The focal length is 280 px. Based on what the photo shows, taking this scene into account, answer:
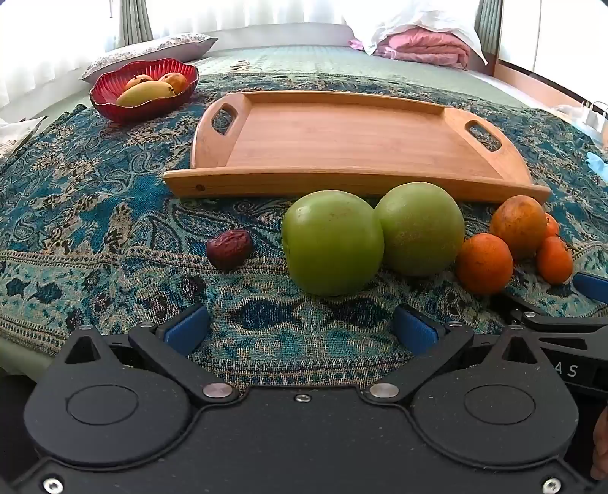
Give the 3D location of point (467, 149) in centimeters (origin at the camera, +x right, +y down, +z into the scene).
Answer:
(21.1, -11.4, 30.5)

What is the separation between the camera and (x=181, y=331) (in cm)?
10.4

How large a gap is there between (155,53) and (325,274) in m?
1.392

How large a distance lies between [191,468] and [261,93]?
445 mm

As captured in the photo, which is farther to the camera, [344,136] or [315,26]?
[315,26]

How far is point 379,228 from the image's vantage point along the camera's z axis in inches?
5.77

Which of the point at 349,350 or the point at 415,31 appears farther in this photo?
the point at 415,31

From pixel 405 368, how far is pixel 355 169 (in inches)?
6.74

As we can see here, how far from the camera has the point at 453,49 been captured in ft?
3.489

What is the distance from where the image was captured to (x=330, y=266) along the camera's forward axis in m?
0.135

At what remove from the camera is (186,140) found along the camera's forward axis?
1.023 ft

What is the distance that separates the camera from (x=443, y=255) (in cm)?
14.9

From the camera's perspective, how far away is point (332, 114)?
0.359 meters

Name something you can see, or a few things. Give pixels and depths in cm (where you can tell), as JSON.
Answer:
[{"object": "red bowl", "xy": [110, 99]}, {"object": "dried red date", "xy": [228, 249], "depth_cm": 16.3}, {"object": "empty wooden tray", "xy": [342, 178], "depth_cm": 21.4}]

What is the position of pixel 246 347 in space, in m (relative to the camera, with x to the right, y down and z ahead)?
(-0.028, 0.054, 0.133)

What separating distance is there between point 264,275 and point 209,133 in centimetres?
17.1

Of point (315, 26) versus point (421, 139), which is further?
point (315, 26)

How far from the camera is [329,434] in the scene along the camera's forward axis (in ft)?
0.152
